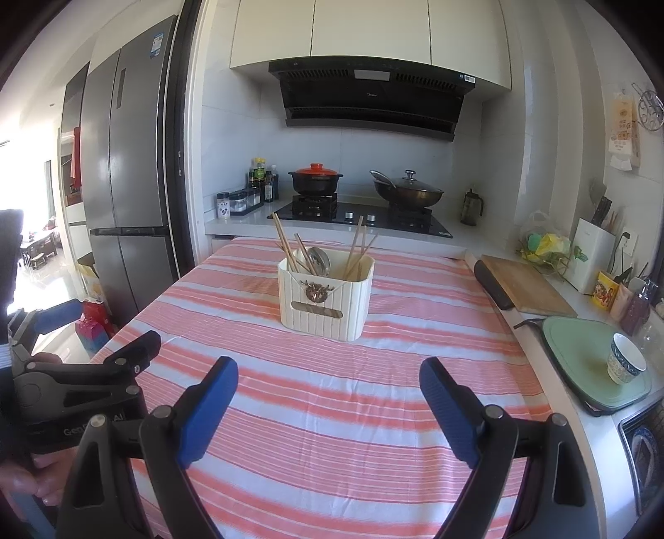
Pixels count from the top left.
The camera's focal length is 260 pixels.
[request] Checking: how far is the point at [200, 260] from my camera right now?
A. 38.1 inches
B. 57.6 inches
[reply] A
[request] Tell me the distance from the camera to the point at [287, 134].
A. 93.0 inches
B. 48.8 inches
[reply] B
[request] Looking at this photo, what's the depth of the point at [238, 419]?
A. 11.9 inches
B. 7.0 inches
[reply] A
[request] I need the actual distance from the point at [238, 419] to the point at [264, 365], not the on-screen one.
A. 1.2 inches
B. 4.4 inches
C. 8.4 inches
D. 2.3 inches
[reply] B
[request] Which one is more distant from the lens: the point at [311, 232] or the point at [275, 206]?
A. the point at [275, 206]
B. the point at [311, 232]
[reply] A
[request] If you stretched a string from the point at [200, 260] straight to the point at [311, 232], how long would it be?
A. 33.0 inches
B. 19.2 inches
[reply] B
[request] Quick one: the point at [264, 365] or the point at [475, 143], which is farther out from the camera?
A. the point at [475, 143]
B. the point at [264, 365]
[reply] A
